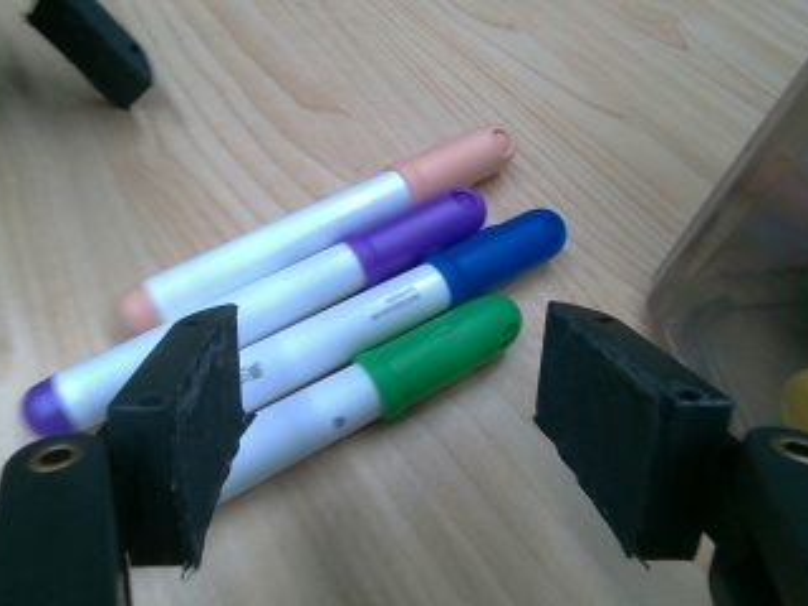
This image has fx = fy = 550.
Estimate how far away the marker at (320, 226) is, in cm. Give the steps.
True size ≈ 13.1 cm
Edge pixels: (120, 318), (511, 139)
Apparent size = √((511 - 120)² + (318 - 139)²) = 430 px
Distance from the camera = focal length × true size / apparent size = 550 × 13.1 / 430 = 16.8 cm
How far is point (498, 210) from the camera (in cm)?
18.2
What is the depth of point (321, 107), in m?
0.204
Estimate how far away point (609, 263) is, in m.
0.173
